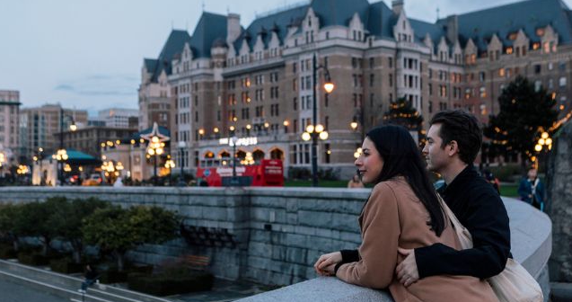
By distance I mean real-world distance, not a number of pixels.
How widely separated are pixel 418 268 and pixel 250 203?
23994 millimetres

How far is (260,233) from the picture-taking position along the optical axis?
2681cm

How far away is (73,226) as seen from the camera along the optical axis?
31.7m

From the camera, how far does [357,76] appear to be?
262ft

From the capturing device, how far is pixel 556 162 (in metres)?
12.5

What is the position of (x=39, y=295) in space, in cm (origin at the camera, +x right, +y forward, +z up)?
(-1059, 2916, -618)

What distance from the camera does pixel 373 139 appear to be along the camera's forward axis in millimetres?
3840

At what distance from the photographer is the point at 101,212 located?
30156mm

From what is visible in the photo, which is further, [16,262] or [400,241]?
[16,262]

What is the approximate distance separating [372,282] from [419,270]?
350 millimetres

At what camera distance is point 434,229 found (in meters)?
3.55

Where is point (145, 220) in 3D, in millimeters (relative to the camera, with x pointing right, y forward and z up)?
(-5855, 28239, -2891)

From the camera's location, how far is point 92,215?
30470mm

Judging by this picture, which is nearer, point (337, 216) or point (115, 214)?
point (337, 216)

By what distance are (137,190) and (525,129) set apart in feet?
130

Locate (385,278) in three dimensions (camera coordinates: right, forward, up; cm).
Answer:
(52, 356, -67)

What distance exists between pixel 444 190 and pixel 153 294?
22453mm

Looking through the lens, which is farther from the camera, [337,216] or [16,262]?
[16,262]

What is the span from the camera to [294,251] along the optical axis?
81.3 feet

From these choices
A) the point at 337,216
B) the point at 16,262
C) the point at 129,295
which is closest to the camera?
the point at 337,216

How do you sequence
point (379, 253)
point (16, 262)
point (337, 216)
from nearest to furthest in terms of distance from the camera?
point (379, 253) < point (337, 216) < point (16, 262)

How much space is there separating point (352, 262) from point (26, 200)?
4456 cm

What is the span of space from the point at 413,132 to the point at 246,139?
180ft
